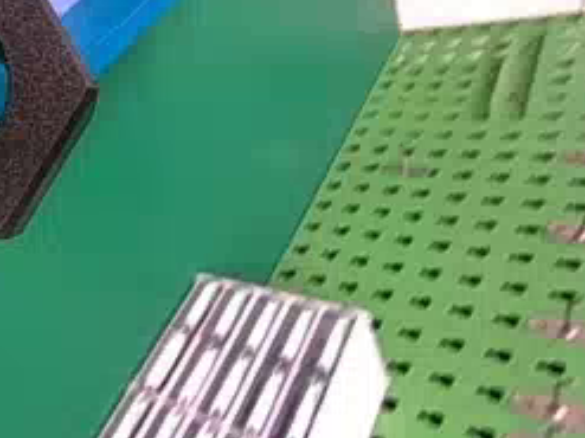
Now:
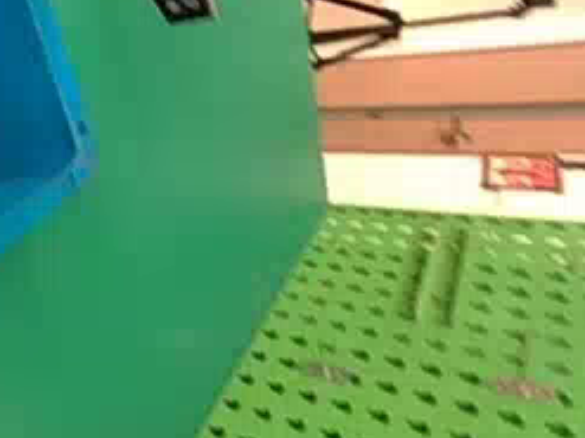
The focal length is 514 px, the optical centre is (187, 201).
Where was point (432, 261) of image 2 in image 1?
[507, 66]
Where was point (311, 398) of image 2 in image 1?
[394, 192]
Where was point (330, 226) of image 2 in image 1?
[403, 51]
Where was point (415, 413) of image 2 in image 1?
[490, 190]
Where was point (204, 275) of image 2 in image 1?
[289, 92]
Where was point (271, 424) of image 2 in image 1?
[359, 215]
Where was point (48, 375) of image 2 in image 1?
[177, 162]
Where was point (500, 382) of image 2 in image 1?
[573, 155]
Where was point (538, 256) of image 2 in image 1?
out of view
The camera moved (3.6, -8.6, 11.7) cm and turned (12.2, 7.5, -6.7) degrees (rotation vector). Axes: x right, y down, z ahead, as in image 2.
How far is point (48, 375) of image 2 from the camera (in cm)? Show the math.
Same point in image 1: (177, 162)
Lens distortion: small
Corrected for the turn = (177, 162) rotated by (-12.2, -7.5, 6.7) degrees = (107, 267)
Shift in y = 267 − 375 = -108 px
Pixels from centre = 267 − 201 = 66 px
Depth = (focal length × move down − pixels from centre × move ahead) / shift = (514 × (-8.6) − 66 × 11.7) / (-108) = (-4420.4 − 772.2) / (-108) = -5192.6 / (-108) = 48.1 cm
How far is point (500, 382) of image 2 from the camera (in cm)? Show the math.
Same point in image 1: (573, 155)
Lens distortion: too large to triangulate
Estimated depth ≈ 68.1 cm
